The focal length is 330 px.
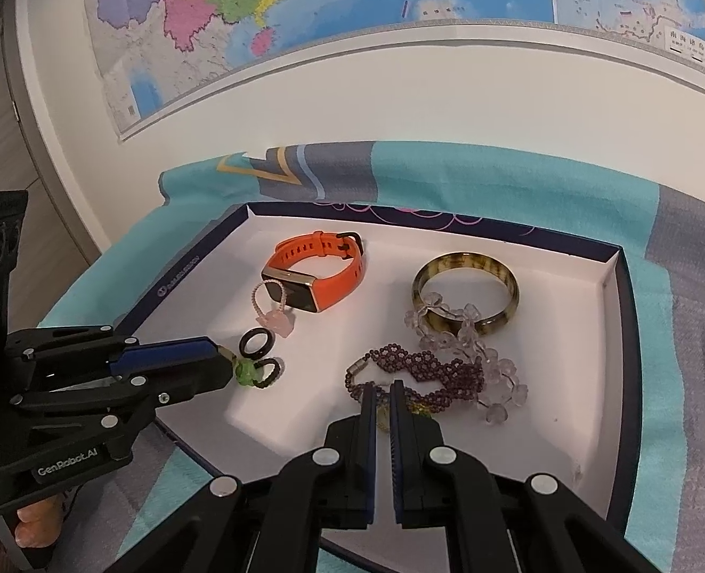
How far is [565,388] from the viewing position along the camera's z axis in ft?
0.407

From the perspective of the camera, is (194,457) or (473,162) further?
(473,162)

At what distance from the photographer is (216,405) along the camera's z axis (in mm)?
164

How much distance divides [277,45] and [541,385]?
1.208 ft

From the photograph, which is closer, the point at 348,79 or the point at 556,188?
the point at 556,188

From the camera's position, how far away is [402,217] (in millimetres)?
215

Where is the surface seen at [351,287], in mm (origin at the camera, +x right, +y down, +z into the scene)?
(-1, 0, 200)

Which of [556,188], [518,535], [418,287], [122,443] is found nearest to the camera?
[518,535]

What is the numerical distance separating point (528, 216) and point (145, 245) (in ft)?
1.438

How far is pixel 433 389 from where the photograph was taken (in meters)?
0.143

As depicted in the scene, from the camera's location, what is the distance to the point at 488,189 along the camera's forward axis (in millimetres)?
244

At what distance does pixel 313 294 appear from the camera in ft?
0.611

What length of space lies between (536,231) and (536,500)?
157mm

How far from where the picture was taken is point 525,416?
0.121m

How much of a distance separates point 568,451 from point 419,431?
0.078 metres

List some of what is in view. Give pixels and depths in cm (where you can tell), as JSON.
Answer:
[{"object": "amber bangle", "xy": [466, 291]}, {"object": "pink ring", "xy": [274, 312]}, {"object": "purple beaded bracelet", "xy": [421, 371]}, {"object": "white box lid", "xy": [565, 371], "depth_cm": 13.0}, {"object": "green bead ring", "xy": [246, 372]}, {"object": "clear crystal bracelet", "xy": [477, 355]}]

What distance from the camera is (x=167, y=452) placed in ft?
0.484

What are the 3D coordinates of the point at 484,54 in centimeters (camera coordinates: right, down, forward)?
(9.6, -18.3, 19.1)
